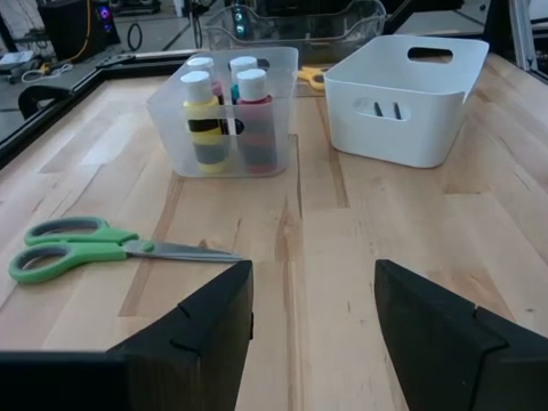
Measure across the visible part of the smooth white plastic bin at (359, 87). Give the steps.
Real size ≈ 13.1 cm
Opposite edges: (325, 94), (465, 105)
Size in the image = sqrt((465 - 325)^2 + (105 - 94)^2) = 140 px
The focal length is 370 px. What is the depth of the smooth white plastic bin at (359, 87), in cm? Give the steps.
Distance from the camera = focal length * real size / size in the image = 370 * 13.1 / 140 = 34.6 cm
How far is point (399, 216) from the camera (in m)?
0.320
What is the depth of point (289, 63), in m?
0.482
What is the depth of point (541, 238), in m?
0.285
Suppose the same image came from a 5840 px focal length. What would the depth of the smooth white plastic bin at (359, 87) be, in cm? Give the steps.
Distance from the camera = focal length * real size / size in the image = 5840 * 13.1 / 140 = 546.5 cm
